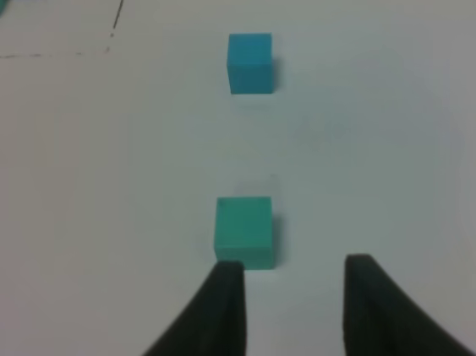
Q1. The teal-green cube at column 243, row 232 sits on which side of the fingers, left or right? Use a full sentence.
A1. The lateral correction needed for the teal-green cube at column 243, row 232 is to the left.

Q2. Please report the left/right offset of the blue cube at column 251, row 63 from the gripper. Use a full sentence.
A2. To be in line with the blue cube at column 251, row 63, the fingertips should slide 1.9 cm left.

Q3. Give the depth of the blue cube at column 251, row 63 relative to the camera. Use a full sentence.
A3. The camera sees the blue cube at column 251, row 63 at a depth of 45.2 cm.

